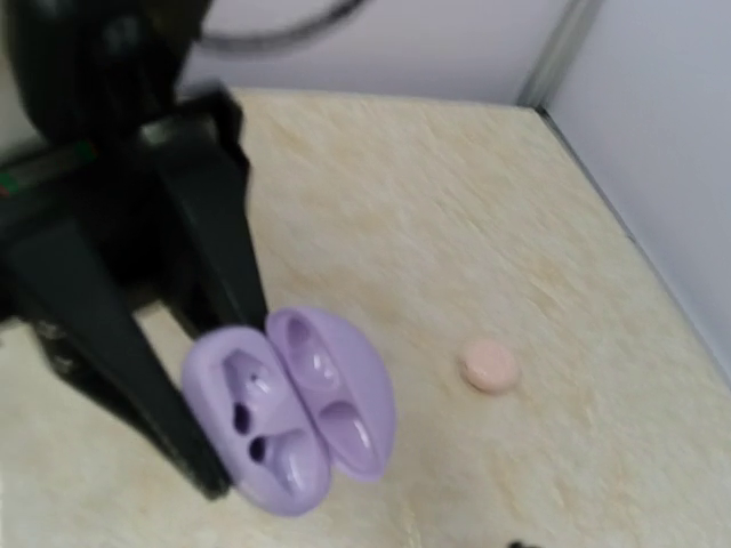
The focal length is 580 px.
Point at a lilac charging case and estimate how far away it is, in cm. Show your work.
Position in the image: (292, 402)
Edge pixels: (212, 443), (383, 364)
Apparent size = sqrt((383 - 212)^2 + (443 - 364)^2) = 188 px
Physical size ≈ 4.4 cm
Depth = focal length * physical size / apparent size = 580 * 4.4 / 188 = 13.6 cm
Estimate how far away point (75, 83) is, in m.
0.102
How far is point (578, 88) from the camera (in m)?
0.809
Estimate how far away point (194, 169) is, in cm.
15.4
